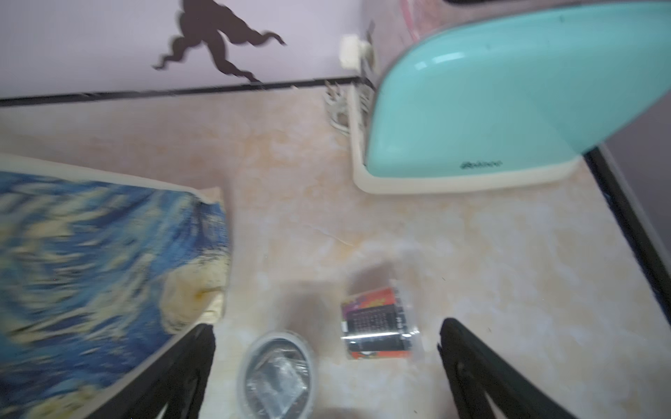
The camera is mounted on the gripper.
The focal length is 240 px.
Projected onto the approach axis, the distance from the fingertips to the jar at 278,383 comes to 0.052 meters.
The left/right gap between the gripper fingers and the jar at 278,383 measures 0.044 meters to the left.
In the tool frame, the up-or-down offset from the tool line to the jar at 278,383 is 0.130 meters down.
